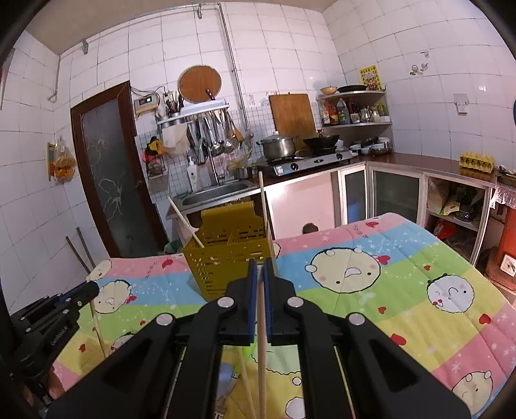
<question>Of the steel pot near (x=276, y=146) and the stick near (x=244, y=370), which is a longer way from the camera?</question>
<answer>The steel pot.</answer>
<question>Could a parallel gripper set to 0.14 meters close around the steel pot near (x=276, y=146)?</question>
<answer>No.</answer>
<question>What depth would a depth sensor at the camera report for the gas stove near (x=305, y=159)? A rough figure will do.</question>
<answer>About 1.4 meters.</answer>
